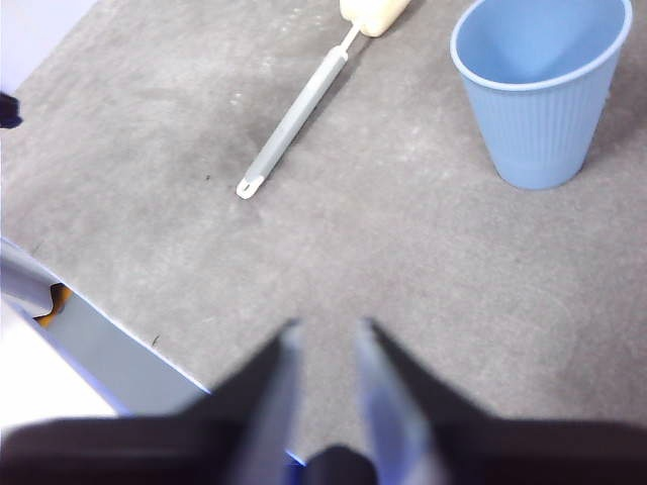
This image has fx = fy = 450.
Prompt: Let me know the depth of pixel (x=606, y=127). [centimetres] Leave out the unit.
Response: 30.4

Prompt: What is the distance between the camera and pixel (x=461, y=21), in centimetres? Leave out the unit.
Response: 25.1

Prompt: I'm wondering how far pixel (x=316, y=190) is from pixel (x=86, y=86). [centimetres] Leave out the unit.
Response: 42.3

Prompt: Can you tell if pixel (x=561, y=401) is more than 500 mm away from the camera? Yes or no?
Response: no

